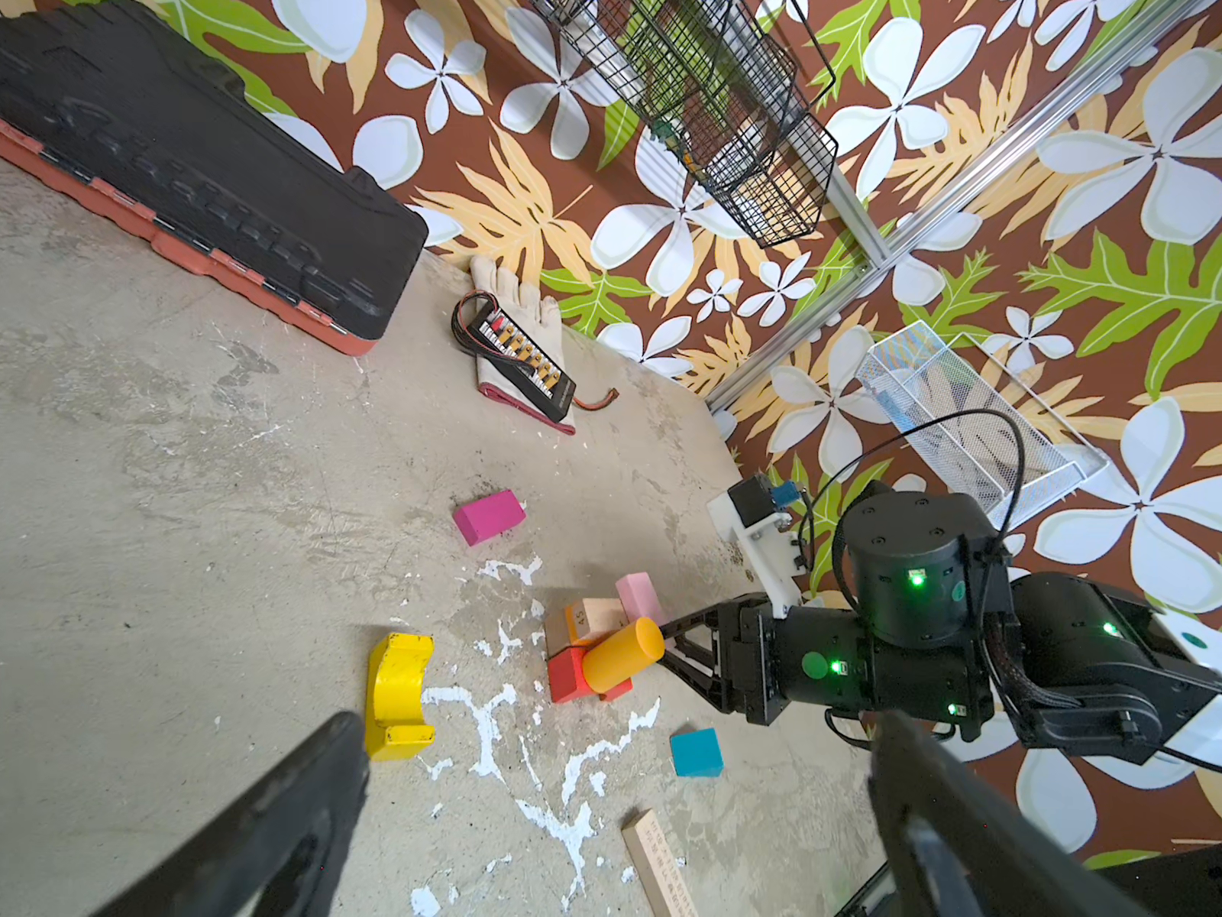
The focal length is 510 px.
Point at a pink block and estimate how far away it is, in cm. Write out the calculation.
Pixel: (492, 513)
Edges: (459, 530), (519, 503)
Size in the image = sqrt((519 - 459)**2 + (530 - 503)**2) = 66 px
Physical size ~ 5.8 cm
Distance from the camera = focal length * physical size / size in the image = 510 * 5.8 / 66 = 44.8 cm
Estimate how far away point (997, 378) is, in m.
0.757
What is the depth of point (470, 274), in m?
0.652
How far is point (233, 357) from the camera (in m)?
0.362
